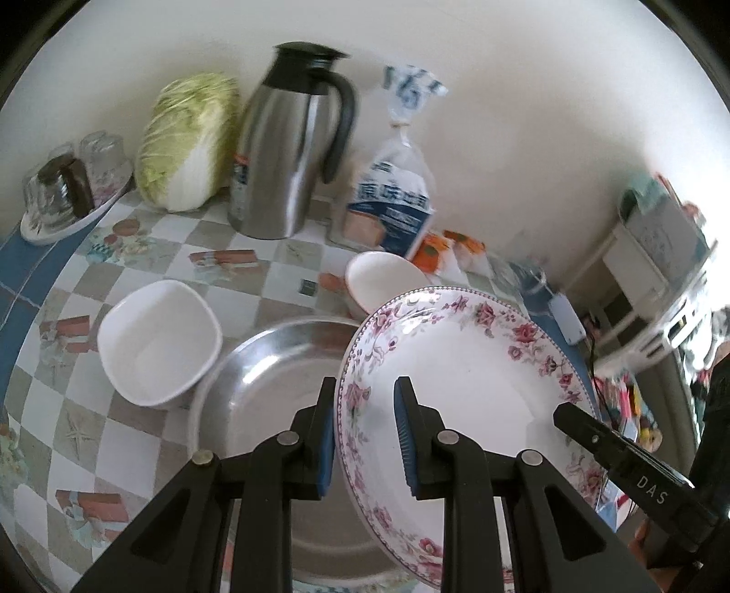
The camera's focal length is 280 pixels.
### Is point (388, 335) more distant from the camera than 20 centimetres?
no

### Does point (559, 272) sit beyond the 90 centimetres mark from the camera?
no

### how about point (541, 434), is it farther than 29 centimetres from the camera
no

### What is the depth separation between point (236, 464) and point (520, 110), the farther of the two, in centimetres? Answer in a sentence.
Subtracting the depth of point (236, 464) from that of point (520, 110) gives 27.4 centimetres.

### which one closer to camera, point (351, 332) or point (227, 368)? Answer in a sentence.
Of point (351, 332) and point (227, 368), the shallower in depth is point (227, 368).

